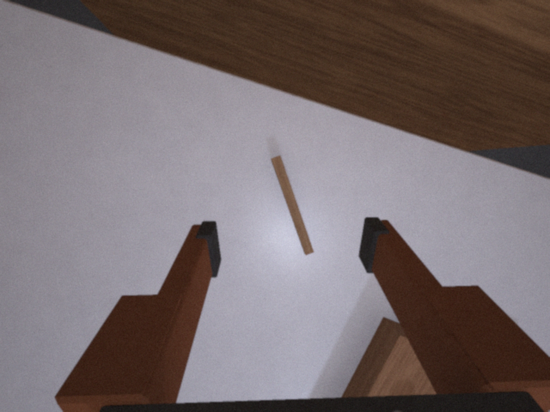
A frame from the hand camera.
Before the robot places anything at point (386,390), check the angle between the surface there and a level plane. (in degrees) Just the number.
0
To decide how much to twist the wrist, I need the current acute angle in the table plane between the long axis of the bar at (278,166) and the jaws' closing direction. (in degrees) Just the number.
71
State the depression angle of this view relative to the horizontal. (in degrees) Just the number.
80
